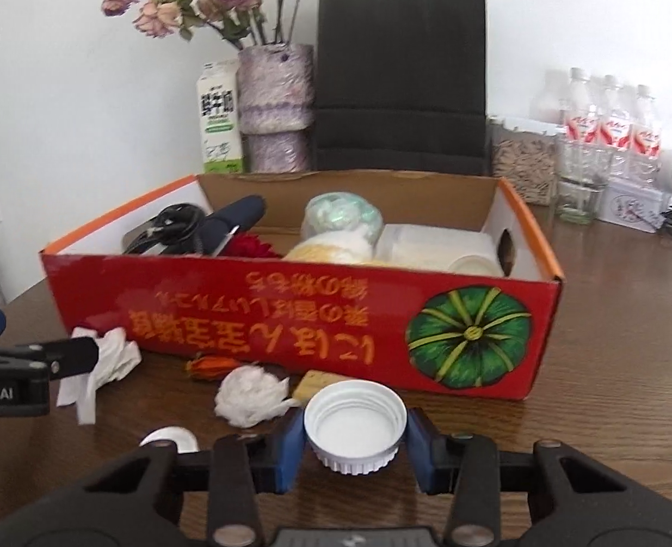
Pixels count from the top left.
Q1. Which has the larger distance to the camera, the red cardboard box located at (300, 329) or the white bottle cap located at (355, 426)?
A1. the red cardboard box

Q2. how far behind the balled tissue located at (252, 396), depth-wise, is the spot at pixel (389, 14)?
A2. 32.5 centimeters

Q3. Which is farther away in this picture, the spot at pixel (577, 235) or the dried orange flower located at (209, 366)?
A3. the spot at pixel (577, 235)

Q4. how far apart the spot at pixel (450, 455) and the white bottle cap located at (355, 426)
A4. 5.1 centimeters

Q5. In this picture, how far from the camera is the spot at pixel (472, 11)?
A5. 45.2 centimeters

